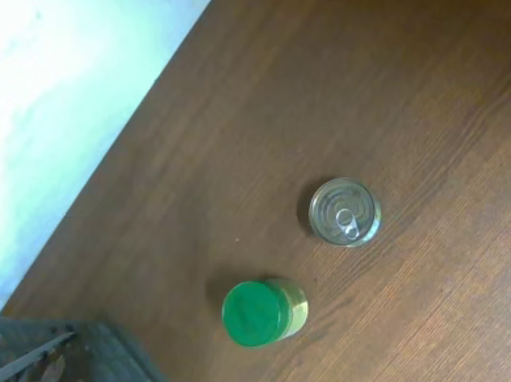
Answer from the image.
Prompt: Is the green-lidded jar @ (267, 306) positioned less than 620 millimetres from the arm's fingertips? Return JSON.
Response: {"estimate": true}

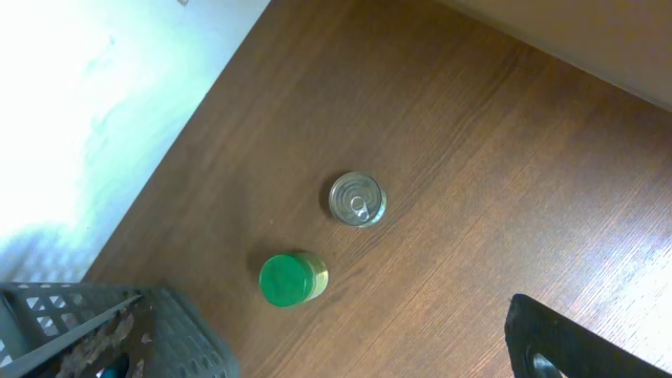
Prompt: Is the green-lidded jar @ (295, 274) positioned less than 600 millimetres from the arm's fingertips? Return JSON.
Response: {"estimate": true}

